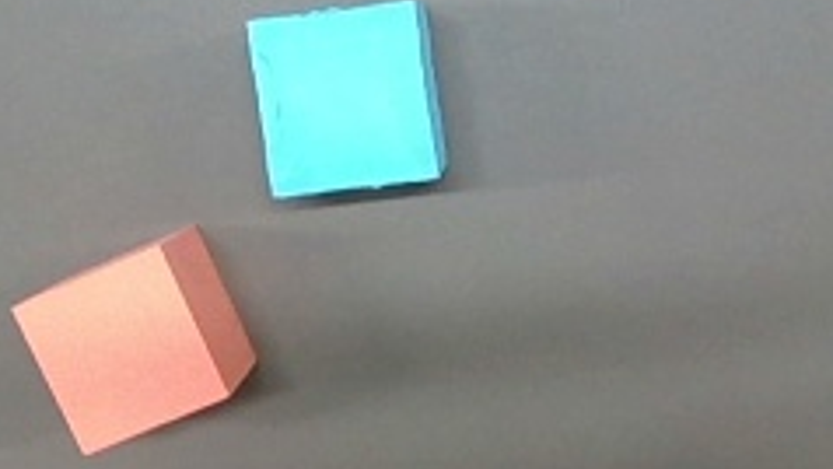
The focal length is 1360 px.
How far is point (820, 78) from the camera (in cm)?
50.9
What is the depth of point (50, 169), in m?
0.53
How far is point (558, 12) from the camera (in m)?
0.51
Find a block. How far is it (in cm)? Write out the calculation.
Location: (141, 344)
Opposite edges: (103, 264), (171, 417)
Apparent size = sqrt((171 - 103)**2 + (417 - 264)**2) = 167 px
True size ~ 5.9 cm
Distance from the camera = focal length * true size / apparent size = 1360 * 5.9 / 167 = 48.0 cm
